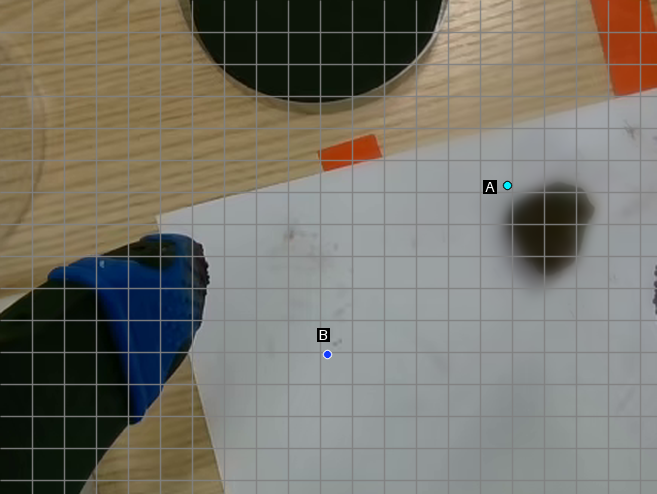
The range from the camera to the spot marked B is 19.5cm.
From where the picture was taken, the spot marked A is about 19.3cm away.
